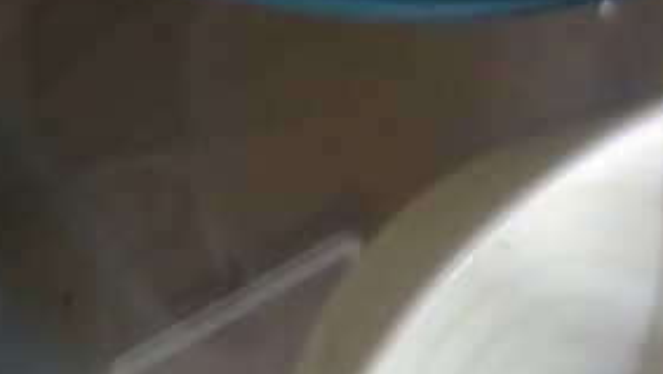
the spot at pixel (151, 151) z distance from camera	17 centimeters
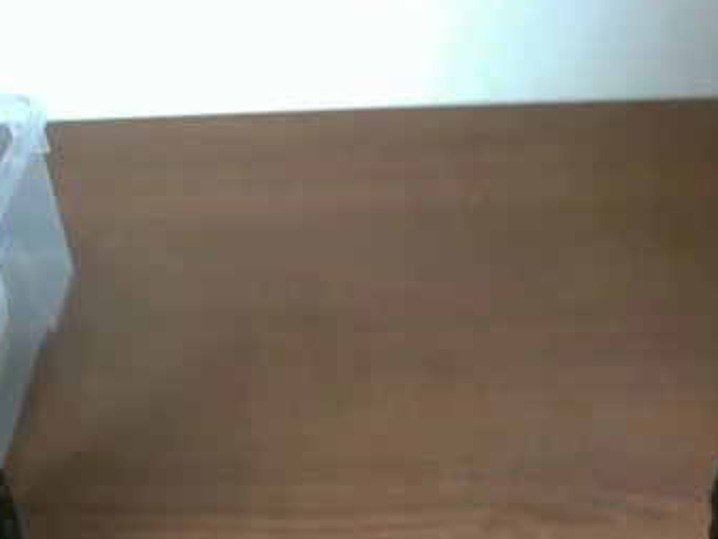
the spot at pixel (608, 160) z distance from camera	61 centimeters
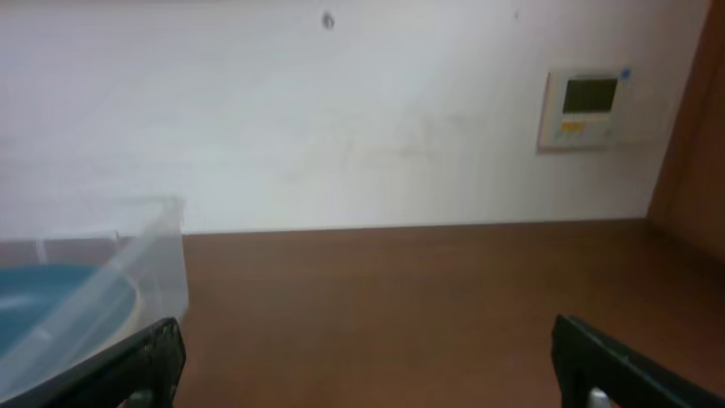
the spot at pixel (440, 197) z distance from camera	64 centimeters
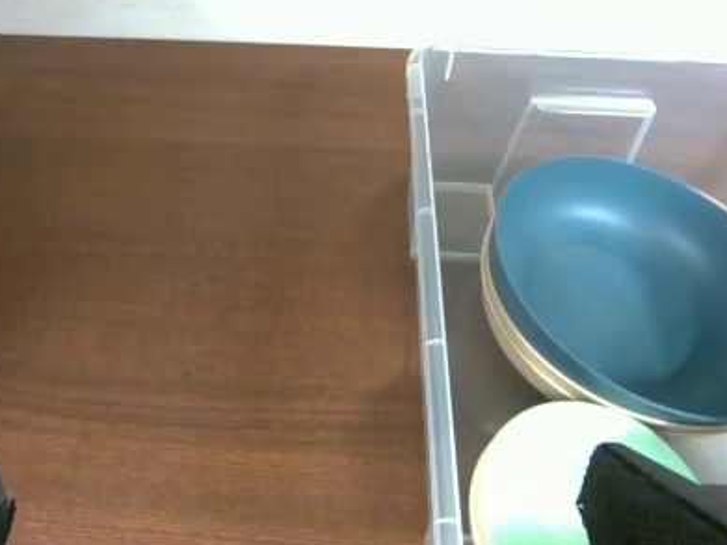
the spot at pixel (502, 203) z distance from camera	41 centimeters
